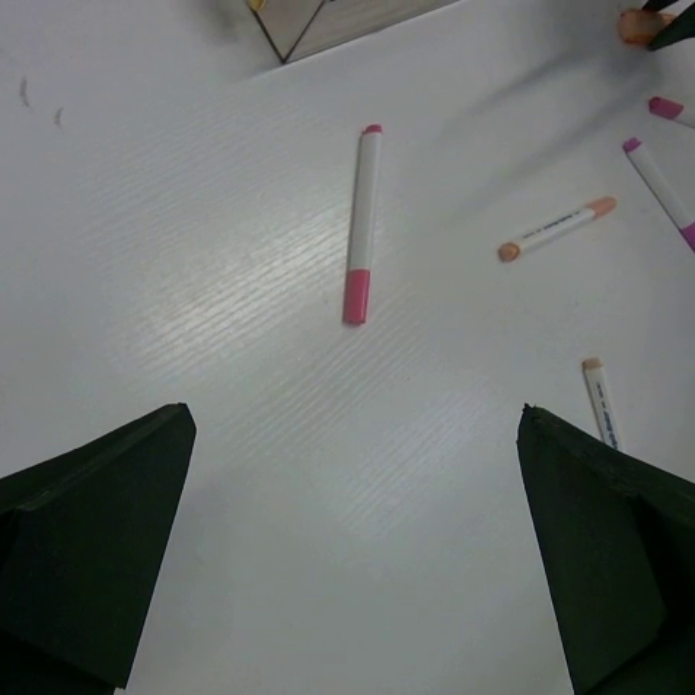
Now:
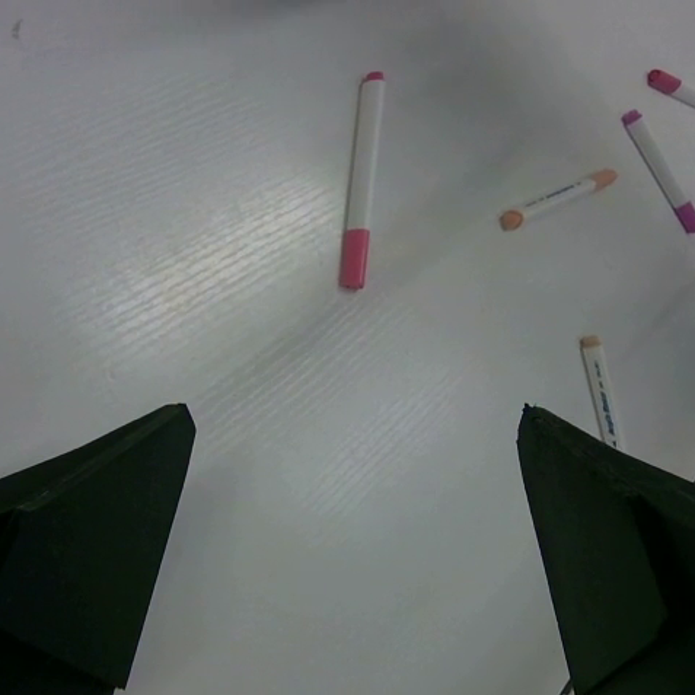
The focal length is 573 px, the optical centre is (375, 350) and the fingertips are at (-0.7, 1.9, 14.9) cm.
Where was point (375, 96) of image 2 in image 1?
[372, 148]
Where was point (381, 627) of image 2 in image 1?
[388, 634]
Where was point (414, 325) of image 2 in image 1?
[415, 354]
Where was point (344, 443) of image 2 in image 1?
[350, 465]
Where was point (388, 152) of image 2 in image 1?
[387, 197]
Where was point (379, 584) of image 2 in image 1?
[387, 595]
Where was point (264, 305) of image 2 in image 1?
[273, 342]
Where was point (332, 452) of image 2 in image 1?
[339, 473]
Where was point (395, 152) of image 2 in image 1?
[394, 196]
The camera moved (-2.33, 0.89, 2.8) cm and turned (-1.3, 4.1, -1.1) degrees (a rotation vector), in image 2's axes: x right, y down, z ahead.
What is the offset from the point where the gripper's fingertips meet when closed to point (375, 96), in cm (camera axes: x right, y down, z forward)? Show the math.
In image 1: (372, 148)
Lens distortion: small
Corrected for the turn = (372, 148) rotated by (1.3, -4.1, 1.1) degrees = (335, 132)
Parallax in x = 335 − 375 = -40 px
Pixels from centre = 335 − 375 = -40 px
Depth = (focal length × move right − pixels from centre × move ahead) / parallax = (573 × (-2.33) − (-40) × 2.8) / (-40) = (-1335.09 − (-112)) / (-40) = -1223.09 / (-40) = 30.6 cm
Right of the camera = (x − centre x) × depth / focal length = (375 − 375) × 30.6 / 573 = 0.0 cm
Down from the camera = (y − centre y) × depth / focal length = (96 − 350) × 30.6 / 573 = -13.6 cm
From the fingertips = (right, down, depth) − fingertips = (0.0, -13.6, 30.6) − (-0.7, 1.9, 14.9) = (0.7, -15.5, 15.7) cm
Would the fingertips close on that exact spot? no
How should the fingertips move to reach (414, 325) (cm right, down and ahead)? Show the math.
In image 1: (415, 354)
Lens distortion: small
Corrected for the turn = (415, 354) rotated by (1.3, -4.1, 1.1) degrees = (374, 341)
Parallax in x = 374 − 414 = -40 px
Pixels from centre = 374 − 375 = -1 px
Depth = (focal length × move right − pixels from centre × move ahead) / parallax = (573 × (-2.33) − (-1) × 2.8) / (-40) = (-1335.09 − (-2.8)) / (-40) = -1332.29 / (-40) = 33.3 cm
Right of the camera = (x − centre x) × depth / focal length = (414 − 375) × 33.3 / 573 = 2.3 cm
Down from the camera = (y − centre y) × depth / focal length = (325 − 350) × 33.3 / 573 = -1.5 cm
From the fingertips = (right, down, depth) − fingertips = (2.3, -1.5, 33.3) − (-0.7, 1.9, 14.9) = (3.0, -3.4, 18.4) cm
Would the fingertips close on that exact spot? no
